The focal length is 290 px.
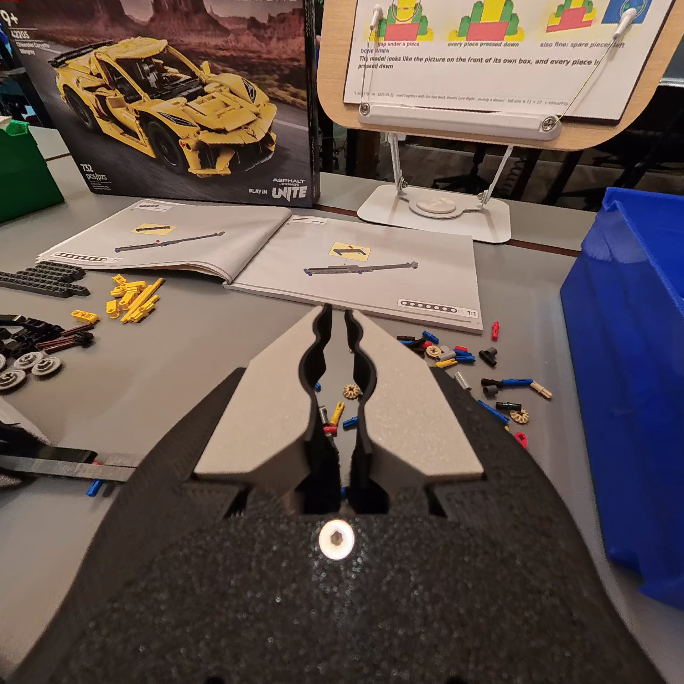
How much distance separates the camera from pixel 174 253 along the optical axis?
0.344 m

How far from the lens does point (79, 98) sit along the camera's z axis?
1.299 feet

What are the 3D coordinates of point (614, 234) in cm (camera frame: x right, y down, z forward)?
(21.5, -8.5, 22.7)

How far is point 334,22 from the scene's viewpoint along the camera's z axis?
328 millimetres

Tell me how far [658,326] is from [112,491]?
324mm

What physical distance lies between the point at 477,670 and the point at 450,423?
4.5cm

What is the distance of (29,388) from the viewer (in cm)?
22.3

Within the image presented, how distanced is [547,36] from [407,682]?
0.448 metres

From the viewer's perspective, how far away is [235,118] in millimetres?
391

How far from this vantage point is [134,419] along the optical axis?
0.206 m

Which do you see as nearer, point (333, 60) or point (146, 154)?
point (333, 60)

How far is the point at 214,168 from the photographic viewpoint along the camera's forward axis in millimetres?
440

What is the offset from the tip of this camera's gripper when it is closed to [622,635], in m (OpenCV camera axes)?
(0.043, 0.059, -0.110)

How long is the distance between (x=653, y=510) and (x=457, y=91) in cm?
38.6

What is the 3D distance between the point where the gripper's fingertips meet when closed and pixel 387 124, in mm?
308

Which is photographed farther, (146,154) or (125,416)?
(146,154)

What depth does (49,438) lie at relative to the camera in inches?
7.69

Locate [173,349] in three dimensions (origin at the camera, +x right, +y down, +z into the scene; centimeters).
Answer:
(-14.9, 0.6, 25.3)

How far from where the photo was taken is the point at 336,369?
0.789ft

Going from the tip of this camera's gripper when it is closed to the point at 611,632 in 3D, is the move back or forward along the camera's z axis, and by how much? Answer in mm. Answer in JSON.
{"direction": "back", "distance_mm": 109}

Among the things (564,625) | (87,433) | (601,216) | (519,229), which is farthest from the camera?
(519,229)

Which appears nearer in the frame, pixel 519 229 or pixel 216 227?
pixel 216 227

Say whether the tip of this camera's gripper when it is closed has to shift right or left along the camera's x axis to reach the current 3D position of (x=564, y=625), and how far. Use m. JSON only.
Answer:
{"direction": "right", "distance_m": 0.032}

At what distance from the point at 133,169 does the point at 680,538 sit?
0.674 meters

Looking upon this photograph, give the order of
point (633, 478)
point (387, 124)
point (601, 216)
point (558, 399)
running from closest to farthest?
point (633, 478) < point (558, 399) < point (601, 216) < point (387, 124)

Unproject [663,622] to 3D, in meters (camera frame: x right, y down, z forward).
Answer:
(0.154, 0.134, 0.137)

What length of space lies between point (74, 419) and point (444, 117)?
431mm
